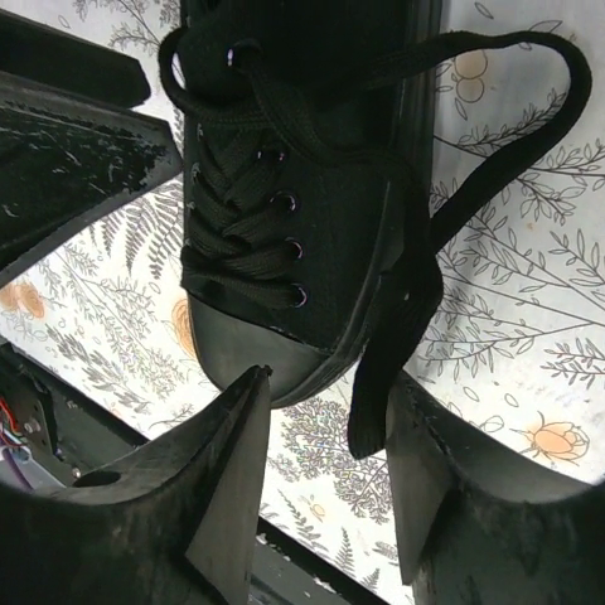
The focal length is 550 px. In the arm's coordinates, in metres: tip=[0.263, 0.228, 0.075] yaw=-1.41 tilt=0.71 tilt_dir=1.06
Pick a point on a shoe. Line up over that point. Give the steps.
Shoe: at (316, 238)
Spot straight below the gripper: (398, 315)
Gap right in the picture ≈ -0.024 m
Gap up in the picture ≈ 0.026 m
Picture right, in the arm's axes = (cos(yaw), sin(yaw)) = (cos(-1.41), sin(-1.41)) = (0.160, -0.987)
Picture up, in the arm's axes = (-sin(yaw), cos(yaw)) = (0.987, 0.160)
Move = gap right × picture right + gap up × picture up = -0.024 × (0.160, -0.987) + 0.026 × (0.987, 0.160) = (0.022, 0.028) m
Target = tip + move = (0.263, 0.228) + (0.022, 0.028) = (0.285, 0.256) m
Distance to move = √(0.022² + 0.028²) = 0.036 m
Already lined up (within 0.02 m)? 0.036 ≥ 0.02, so no
